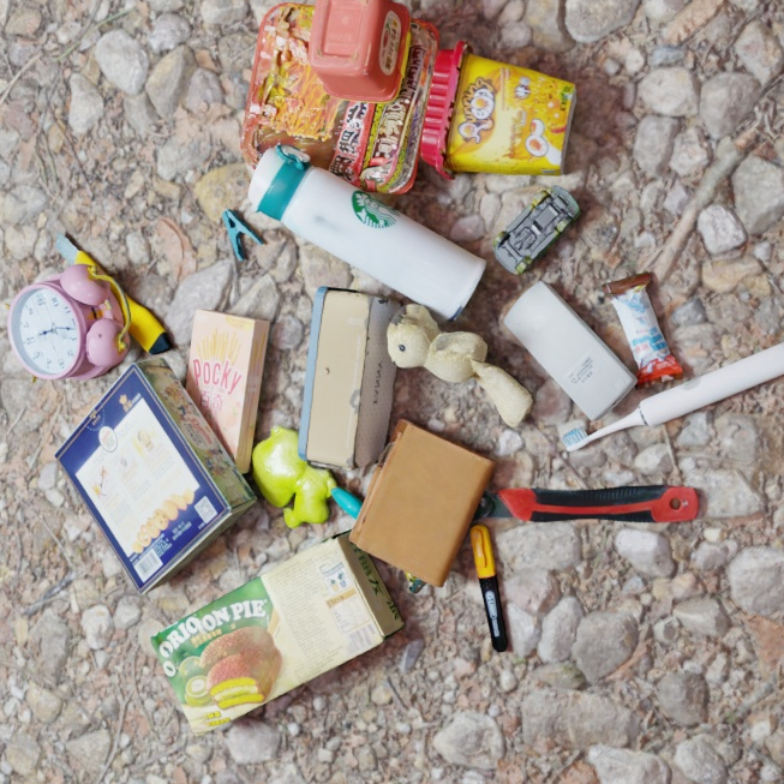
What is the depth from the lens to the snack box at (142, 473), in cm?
112.5
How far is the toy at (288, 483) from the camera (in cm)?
111.0
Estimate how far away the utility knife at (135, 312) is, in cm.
117.8
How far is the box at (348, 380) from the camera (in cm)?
105.5
